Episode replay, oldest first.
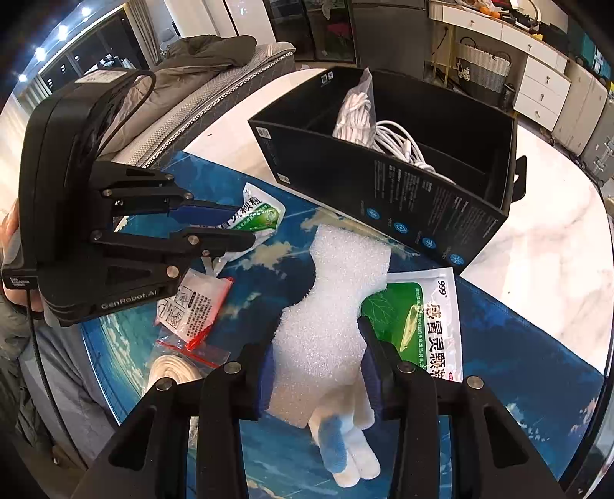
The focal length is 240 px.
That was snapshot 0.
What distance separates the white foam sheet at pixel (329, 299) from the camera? 10.1 cm
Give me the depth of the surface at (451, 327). 12.8 cm
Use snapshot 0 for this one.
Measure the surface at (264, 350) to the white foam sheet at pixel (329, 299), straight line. 3.5 cm
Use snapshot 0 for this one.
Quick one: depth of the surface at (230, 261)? 17.5 cm
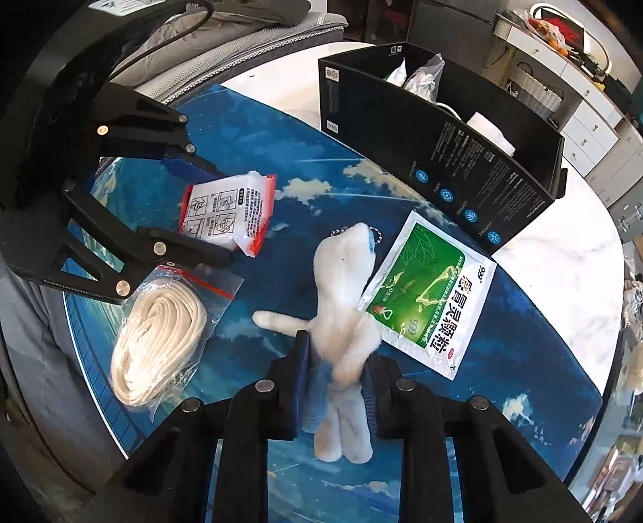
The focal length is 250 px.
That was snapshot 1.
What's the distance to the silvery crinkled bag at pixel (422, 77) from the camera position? 13.7 cm
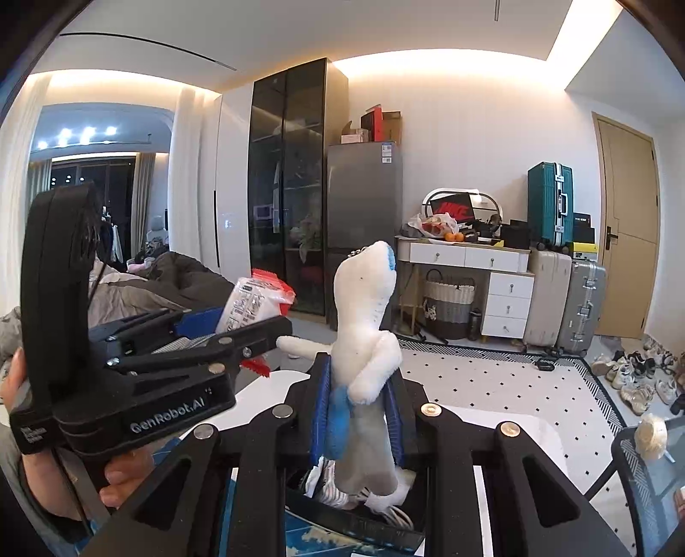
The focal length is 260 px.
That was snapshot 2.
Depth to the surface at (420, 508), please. 22.5 cm
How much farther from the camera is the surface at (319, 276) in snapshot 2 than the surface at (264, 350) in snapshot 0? 202.0 cm
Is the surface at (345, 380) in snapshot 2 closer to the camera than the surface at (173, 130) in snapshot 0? Yep
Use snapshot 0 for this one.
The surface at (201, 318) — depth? 14.3 cm
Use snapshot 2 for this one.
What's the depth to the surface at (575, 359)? 139.6 cm
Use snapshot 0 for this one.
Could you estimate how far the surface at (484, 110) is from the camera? 11.4 cm
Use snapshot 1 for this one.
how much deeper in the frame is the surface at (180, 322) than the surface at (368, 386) 3.4 cm
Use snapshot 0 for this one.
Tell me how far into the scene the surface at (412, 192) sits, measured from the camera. 10.9 cm
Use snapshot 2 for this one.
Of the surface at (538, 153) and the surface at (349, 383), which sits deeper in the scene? The surface at (538, 153)
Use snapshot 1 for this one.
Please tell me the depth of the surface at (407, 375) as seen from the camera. 12.3 cm
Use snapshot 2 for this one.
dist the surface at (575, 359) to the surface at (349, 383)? 212.0 cm
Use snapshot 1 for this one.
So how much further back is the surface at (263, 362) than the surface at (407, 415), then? 6.0 cm
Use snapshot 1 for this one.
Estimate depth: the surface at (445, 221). 15.3 cm
